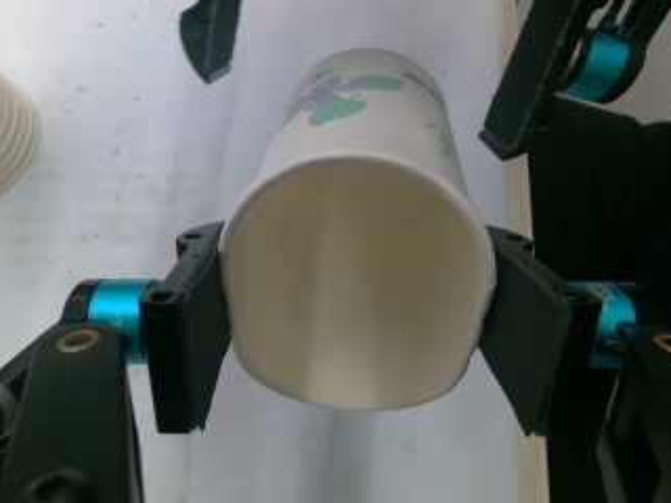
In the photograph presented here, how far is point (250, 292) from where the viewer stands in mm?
89

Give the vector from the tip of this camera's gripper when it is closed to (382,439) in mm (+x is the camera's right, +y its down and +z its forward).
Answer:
(17, 73, 83)

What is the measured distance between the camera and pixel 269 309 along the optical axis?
91 mm

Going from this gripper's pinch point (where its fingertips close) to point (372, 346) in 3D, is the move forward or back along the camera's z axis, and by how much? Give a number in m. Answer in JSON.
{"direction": "back", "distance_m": 0.021}

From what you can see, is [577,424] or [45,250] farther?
[45,250]

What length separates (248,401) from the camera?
200 millimetres

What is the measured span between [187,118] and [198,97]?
0.01 metres

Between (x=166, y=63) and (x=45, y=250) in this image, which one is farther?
(x=166, y=63)

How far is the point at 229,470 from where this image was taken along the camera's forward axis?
192mm

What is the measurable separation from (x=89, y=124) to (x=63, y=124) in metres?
0.01

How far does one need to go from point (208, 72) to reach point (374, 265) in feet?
0.21

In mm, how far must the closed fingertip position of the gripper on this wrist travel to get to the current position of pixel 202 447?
128

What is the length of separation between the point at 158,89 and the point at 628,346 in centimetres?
24.2

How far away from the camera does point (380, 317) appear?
0.09 m

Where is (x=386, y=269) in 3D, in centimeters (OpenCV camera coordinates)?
(1.0, 0.3, 8.8)

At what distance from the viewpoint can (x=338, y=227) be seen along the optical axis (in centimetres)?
8.4

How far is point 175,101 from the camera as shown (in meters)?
0.24

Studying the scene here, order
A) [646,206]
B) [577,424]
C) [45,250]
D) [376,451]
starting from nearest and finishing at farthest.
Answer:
[577,424] → [376,451] → [45,250] → [646,206]

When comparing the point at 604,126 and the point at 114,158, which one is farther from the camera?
the point at 604,126

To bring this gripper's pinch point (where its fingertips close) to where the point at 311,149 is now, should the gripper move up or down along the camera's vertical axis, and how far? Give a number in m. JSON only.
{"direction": "up", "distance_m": 0.024}

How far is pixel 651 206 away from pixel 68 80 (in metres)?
0.40

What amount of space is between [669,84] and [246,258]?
43.07 inches

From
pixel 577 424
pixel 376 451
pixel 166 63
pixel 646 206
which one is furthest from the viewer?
pixel 646 206

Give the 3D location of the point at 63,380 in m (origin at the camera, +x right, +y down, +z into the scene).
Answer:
(-0.037, 0.018, 0.060)

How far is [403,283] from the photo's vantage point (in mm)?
89

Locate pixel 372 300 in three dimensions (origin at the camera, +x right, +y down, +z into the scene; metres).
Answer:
(0.007, 0.010, 0.090)

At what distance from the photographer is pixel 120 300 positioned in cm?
8.1
